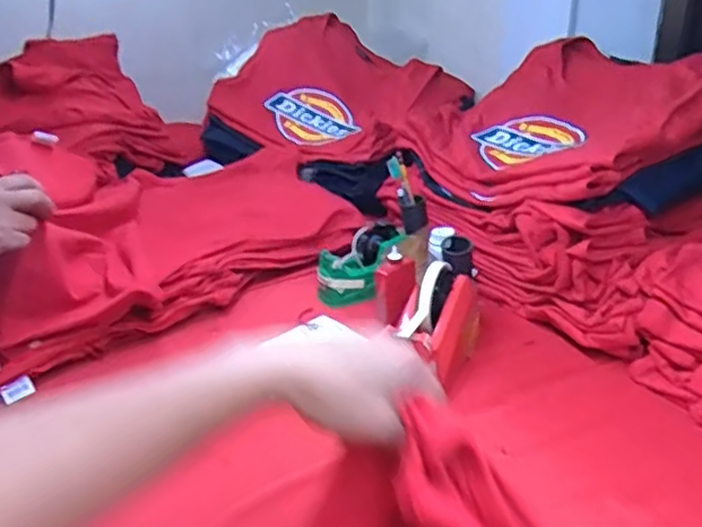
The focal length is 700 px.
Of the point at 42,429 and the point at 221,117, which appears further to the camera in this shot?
the point at 221,117

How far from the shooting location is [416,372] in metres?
0.423

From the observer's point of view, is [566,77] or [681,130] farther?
[566,77]

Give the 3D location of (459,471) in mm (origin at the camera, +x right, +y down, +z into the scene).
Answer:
(60, 114, 382)

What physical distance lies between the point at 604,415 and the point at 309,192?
684 mm

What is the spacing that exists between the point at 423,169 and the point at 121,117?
727mm

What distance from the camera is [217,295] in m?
1.009

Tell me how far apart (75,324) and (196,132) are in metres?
0.851

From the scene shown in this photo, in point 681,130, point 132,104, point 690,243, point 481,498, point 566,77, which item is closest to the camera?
point 481,498

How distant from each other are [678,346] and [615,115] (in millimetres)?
392

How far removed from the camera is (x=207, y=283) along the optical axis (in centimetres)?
101.5

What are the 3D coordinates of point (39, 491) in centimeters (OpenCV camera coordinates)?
(-14.3, 10.4, 32.1)

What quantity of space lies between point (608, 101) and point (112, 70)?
1.092 m

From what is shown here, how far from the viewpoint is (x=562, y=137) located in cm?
106.3

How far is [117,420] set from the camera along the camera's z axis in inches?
13.31

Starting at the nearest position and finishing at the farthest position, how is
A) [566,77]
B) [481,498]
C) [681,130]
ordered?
1. [481,498]
2. [681,130]
3. [566,77]

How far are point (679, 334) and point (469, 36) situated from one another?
3.631ft

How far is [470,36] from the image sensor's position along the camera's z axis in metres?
1.664

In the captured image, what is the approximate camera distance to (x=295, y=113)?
155.6 centimetres

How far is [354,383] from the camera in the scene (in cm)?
40.2

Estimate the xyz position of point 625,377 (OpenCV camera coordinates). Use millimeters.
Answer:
(320, 132, 808)

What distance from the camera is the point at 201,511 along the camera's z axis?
616mm
